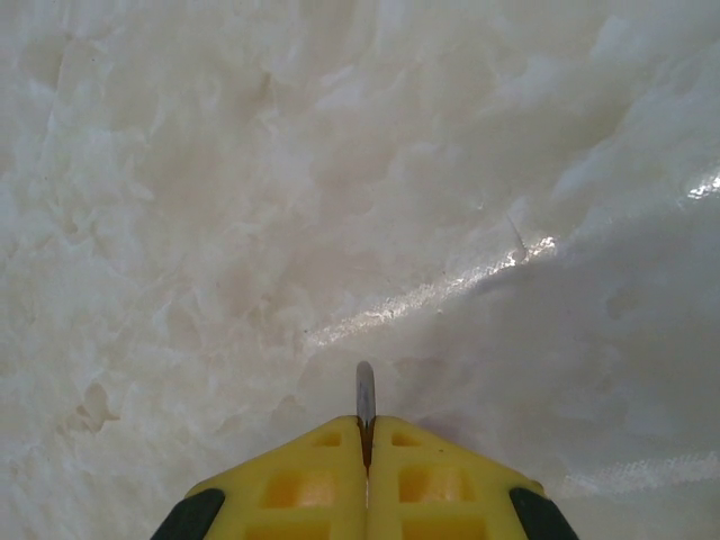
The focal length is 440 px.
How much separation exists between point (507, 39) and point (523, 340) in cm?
8.9

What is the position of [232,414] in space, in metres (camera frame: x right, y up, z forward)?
(-0.060, -0.066, 0.208)

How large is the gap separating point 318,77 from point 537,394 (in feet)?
0.425

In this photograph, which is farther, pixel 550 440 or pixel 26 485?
pixel 26 485

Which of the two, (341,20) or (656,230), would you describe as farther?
(341,20)

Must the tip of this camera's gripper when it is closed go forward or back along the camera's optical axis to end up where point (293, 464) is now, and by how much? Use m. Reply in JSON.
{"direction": "back", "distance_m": 0.022}

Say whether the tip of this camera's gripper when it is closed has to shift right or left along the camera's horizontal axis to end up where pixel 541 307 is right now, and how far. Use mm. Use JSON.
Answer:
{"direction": "right", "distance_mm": 54}

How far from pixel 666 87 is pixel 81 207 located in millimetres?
262

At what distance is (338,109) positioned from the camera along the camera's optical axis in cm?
15.5

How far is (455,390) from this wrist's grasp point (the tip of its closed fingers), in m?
0.066

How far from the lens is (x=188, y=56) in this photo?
0.184 meters

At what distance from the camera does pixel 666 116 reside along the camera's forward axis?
0.111 meters

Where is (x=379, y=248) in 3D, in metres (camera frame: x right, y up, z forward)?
(0.007, 0.009, 0.156)

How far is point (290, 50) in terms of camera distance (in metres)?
0.160

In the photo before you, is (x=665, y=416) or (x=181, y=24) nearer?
(x=665, y=416)

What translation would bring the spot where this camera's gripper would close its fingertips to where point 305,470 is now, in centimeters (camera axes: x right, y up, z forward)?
(-0.9, 0.4, -2.3)

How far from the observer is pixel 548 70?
122 millimetres

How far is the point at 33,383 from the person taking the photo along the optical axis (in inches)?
11.83

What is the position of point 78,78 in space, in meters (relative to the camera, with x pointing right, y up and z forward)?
(-0.143, 0.099, 0.221)

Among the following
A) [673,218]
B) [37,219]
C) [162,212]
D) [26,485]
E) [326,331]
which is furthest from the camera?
[26,485]

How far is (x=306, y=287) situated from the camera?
6.87 inches

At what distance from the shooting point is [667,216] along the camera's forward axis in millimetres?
114

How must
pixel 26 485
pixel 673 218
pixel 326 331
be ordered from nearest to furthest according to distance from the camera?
1. pixel 673 218
2. pixel 326 331
3. pixel 26 485

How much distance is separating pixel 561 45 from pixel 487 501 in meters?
0.117

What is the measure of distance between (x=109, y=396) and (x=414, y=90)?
23.9cm

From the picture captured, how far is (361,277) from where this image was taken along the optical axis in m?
0.161

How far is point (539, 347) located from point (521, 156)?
0.189 ft
